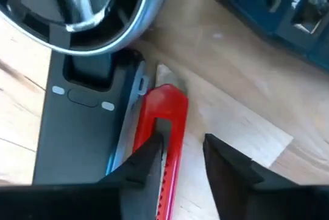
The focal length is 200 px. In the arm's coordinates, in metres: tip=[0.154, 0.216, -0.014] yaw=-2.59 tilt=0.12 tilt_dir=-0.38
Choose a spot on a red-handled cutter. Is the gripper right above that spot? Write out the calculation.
Red-handled cutter: at (168, 116)
Spot straight below the gripper: (188, 143)
Gap right in the picture ≈ -0.011 m
Gap up in the picture ≈ 0.018 m
Picture right, in the arm's axes = (cos(yaw), sin(yaw)) = (cos(-2.59), sin(-2.59)) = (-0.852, -0.524)
Picture up, in the arm's axes = (-sin(yaw), cos(yaw)) = (0.524, -0.852)
Move = gap right × picture right + gap up × picture up = -0.011 × (-0.852, -0.524) + 0.018 × (0.524, -0.852) = (0.019, -0.010) m
New position = tip + move = (0.154, 0.216) + (0.019, -0.010) = (0.173, 0.206) m
Length of the move = √(0.019² + (-0.010)²) = 0.021 m
Lined up (within 0.02 m)? 0.021 ≥ 0.02, so no
